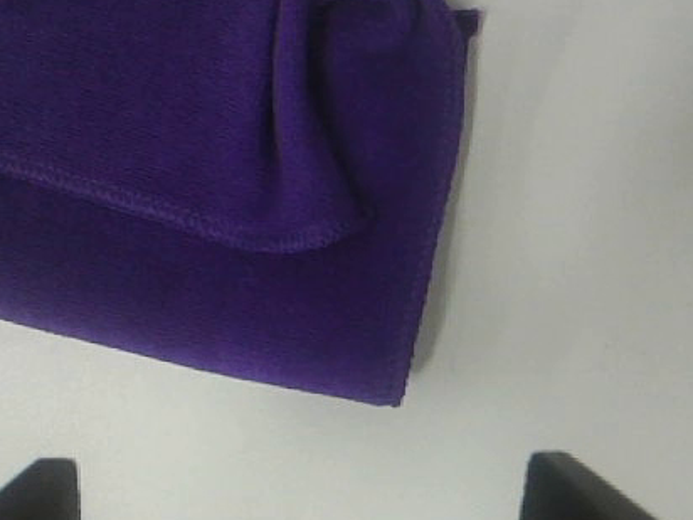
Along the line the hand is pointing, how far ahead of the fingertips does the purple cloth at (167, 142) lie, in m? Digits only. 0.119
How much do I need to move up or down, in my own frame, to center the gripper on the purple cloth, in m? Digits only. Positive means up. 0.032
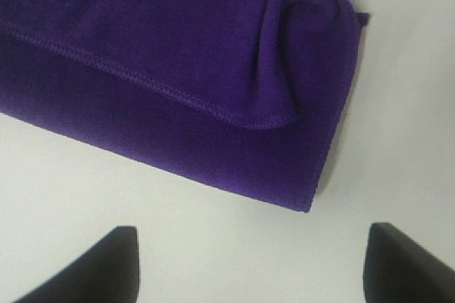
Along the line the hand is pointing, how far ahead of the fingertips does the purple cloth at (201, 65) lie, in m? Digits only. 0.117
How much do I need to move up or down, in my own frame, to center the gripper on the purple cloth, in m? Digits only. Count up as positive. 0.031
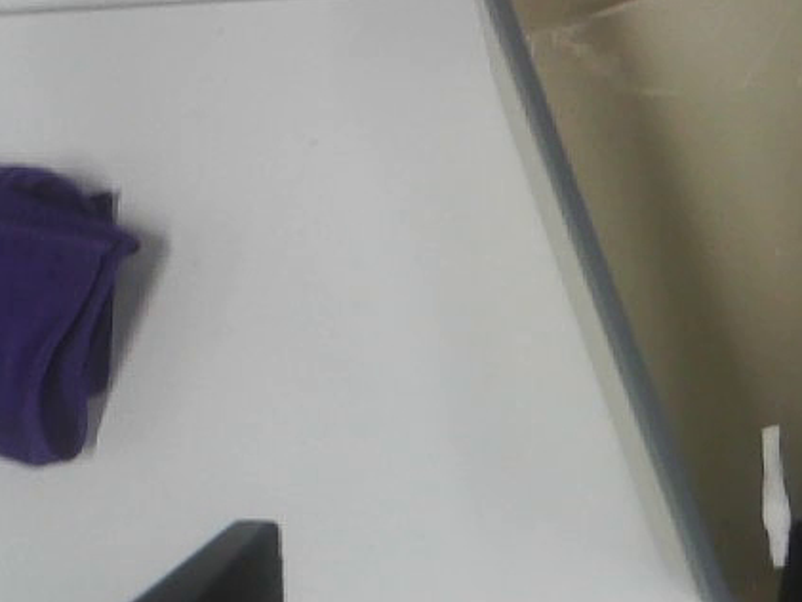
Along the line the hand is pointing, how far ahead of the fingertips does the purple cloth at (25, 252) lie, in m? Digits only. 0.337
